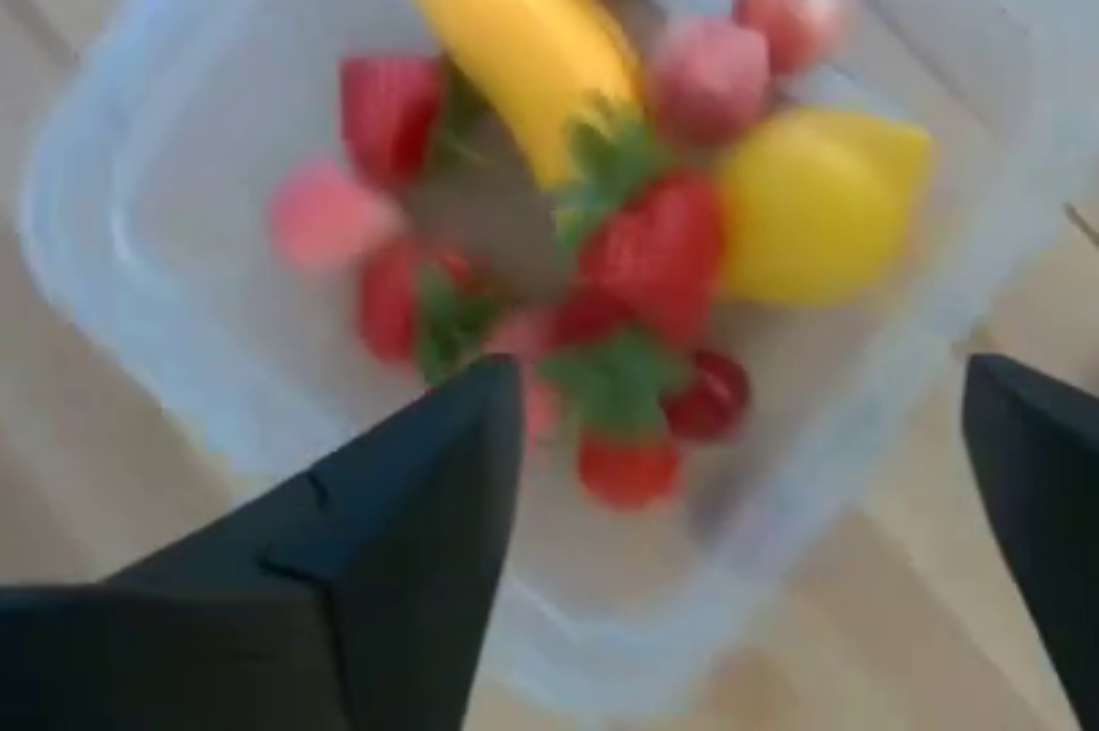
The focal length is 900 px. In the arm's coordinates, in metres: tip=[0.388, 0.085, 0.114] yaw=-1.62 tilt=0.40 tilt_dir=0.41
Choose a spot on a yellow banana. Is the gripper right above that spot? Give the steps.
Yellow banana: at (519, 42)
Spot straight below the gripper: (812, 317)
Gap right in the image: about -0.066 m
Gap up in the image: about 0.064 m
Image right, in the arm's axes = (cos(yaw), sin(yaw)) = (cos(-1.62), sin(-1.62)) = (-0.049, -0.999)
Image up, in the arm's axes = (-sin(yaw), cos(yaw)) = (0.999, -0.049)
Move = gap right * image right + gap up * image up = -0.066 * (-0.049, -0.999) + 0.064 * (0.999, -0.049) = (0.067, 0.063) m
New position = tip + move = (0.388, 0.085) + (0.067, 0.063) = (0.455, 0.148) m
Distance to move = sqrt(0.067^2 + 0.063^2) = 0.092 m
Lined up (within 0.02 m)? 0.092 >= 0.02, so no
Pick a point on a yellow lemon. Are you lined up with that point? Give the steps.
Yellow lemon: at (818, 209)
Spot straight below the gripper: (812, 317)
Gap right in the image: about 0.002 m
Gap up in the image: about 0.026 m
Image right, in the arm's axes = (cos(yaw), sin(yaw)) = (cos(-1.62), sin(-1.62)) = (-0.049, -0.999)
Image up, in the arm's axes = (-sin(yaw), cos(yaw)) = (0.999, -0.049)
Move = gap right * image right + gap up * image up = 0.002 * (-0.049, -0.999) + 0.026 * (0.999, -0.049) = (0.026, -0.003) m
New position = tip + move = (0.388, 0.085) + (0.026, -0.003) = (0.414, 0.082) m
Distance to move = sqrt(0.026^2 + (-0.003)^2) = 0.026 m
Lined up (within 0.02 m)? 0.026 >= 0.02, so no
